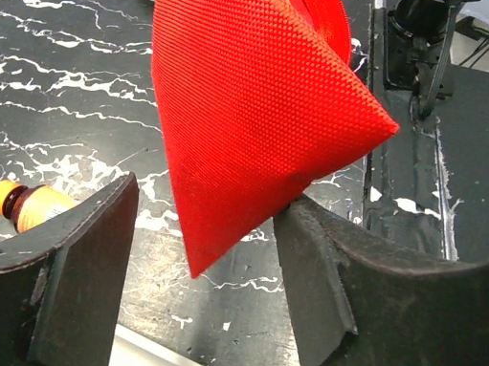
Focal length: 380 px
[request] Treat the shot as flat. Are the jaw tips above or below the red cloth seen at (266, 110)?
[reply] The jaw tips appear below the red cloth seen at (266, 110) in the shot.
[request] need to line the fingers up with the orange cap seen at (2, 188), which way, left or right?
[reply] Left for the orange cap seen at (2, 188).
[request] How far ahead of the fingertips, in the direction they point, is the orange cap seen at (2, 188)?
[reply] 0.083 meters more.
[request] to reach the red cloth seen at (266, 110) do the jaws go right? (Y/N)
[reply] Y
